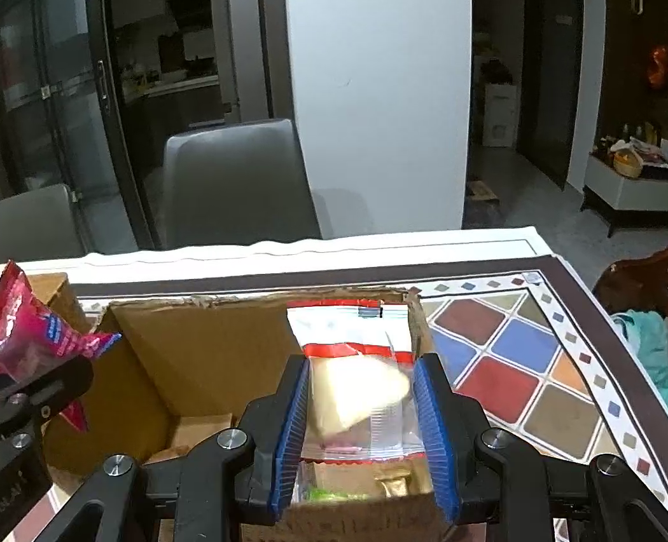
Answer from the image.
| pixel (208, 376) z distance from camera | 12.1in |
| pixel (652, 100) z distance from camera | 65.3in |
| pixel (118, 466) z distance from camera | 2.6in |
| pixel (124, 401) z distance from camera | 10.6in |
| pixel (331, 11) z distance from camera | 40.3in |
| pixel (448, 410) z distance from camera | 3.4in |
